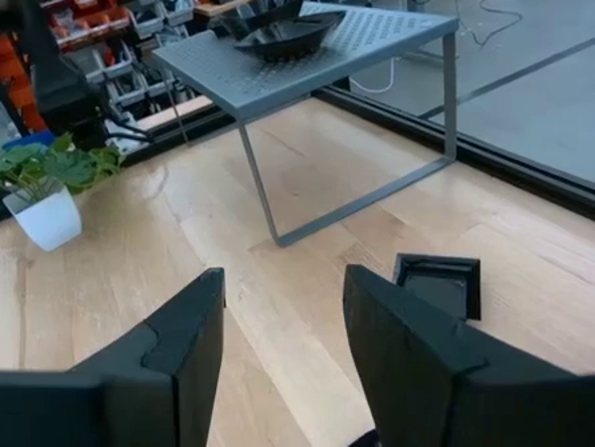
If the camera were level and pointing due south, would the white pot seen at <47, 219> be toward the east or west?
East
If this photo were rotated a quarter turn anticlockwise, which part would the plant end up in, top or bottom?
Bottom
